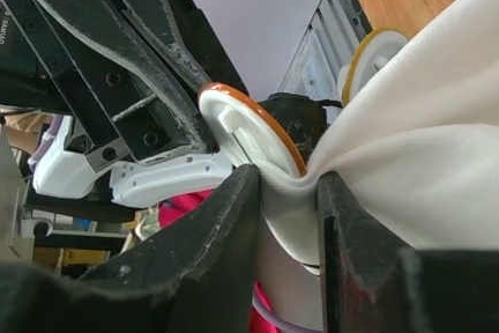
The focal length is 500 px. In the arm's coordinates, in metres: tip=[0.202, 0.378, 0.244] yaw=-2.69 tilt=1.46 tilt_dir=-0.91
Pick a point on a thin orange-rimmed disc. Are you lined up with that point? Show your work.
Thin orange-rimmed disc: at (225, 89)
Going straight down, the gripper lands at: (288, 175)
Gap right in the picture ≈ 0.003 m
Gap up in the picture ≈ 0.023 m
Picture right, in the arm's axes = (cos(yaw), sin(yaw)) = (cos(-2.69), sin(-2.69)) = (-0.900, -0.436)
Picture up, in the arm's axes = (-sin(yaw), cos(yaw)) = (0.436, -0.900)
Move = gap right * picture right + gap up * picture up = 0.003 * (-0.900, -0.436) + 0.023 * (0.436, -0.900) = (0.007, -0.022) m
Target = tip + move = (0.202, 0.378) + (0.007, -0.022) = (0.209, 0.356) m
Distance to move = sqrt(0.007^2 + (-0.022)^2) = 0.023 m
Lined up (within 0.02 m)? 0.023 >= 0.02, so no
